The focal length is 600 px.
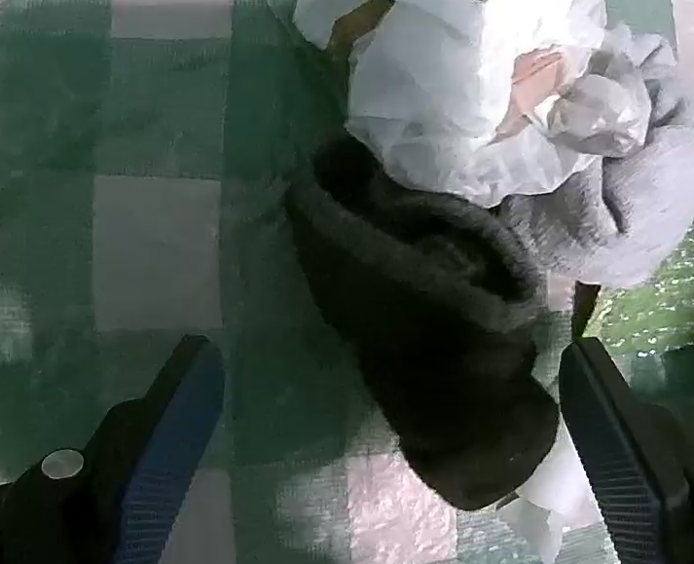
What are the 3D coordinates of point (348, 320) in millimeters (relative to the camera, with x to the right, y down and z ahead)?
(0, 8, 126)

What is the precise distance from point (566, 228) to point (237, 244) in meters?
0.074

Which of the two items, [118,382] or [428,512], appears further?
[428,512]

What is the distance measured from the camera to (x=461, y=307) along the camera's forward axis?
0.352 ft

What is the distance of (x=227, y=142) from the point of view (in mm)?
135

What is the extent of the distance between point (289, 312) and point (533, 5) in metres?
0.089

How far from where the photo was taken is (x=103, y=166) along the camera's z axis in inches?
4.96

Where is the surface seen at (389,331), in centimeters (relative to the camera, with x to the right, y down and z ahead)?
(0.8, 1.0, 11.9)

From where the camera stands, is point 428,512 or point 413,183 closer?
point 413,183

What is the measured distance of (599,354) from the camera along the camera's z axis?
103 millimetres

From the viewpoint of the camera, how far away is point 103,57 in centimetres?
12.4

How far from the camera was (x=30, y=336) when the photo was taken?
122mm

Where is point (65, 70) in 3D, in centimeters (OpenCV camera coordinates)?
(-6.6, -4.6, 12.0)

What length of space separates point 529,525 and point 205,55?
0.510ft

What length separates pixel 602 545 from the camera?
0.166m

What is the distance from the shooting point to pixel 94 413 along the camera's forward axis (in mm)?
128

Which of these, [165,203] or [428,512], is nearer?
[165,203]

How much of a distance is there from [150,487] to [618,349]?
13.0cm

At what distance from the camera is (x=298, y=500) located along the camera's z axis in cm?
14.5

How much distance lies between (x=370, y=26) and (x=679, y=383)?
147 millimetres

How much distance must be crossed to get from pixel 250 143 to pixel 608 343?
0.363 ft
